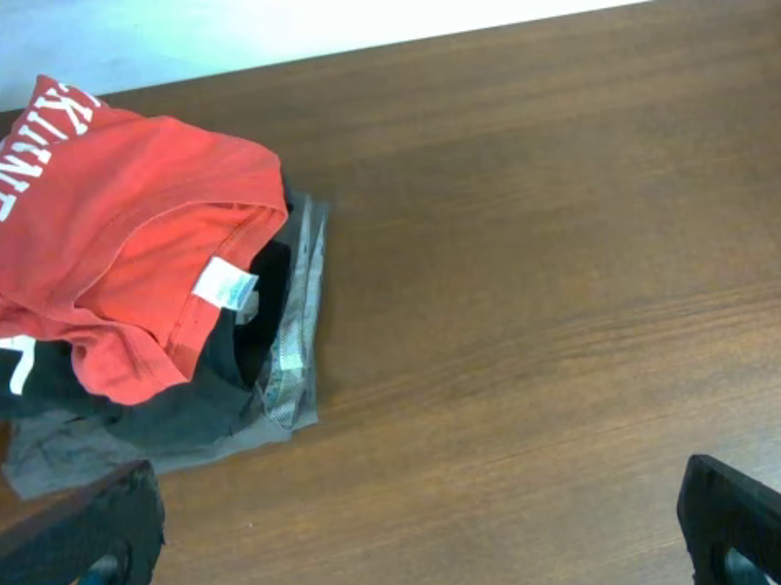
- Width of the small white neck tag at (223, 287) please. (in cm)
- Width-wise, the small white neck tag at (223, 287) comes in at 3.8 cm.
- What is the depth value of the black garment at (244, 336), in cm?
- In this image, the depth of the black garment at (244, 336) is roughly 45.7 cm.
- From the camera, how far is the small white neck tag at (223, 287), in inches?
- The small white neck tag at (223, 287) is at a depth of 15.5 in.
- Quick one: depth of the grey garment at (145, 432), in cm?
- In camera coordinates, the grey garment at (145, 432) has a depth of 38.5 cm.
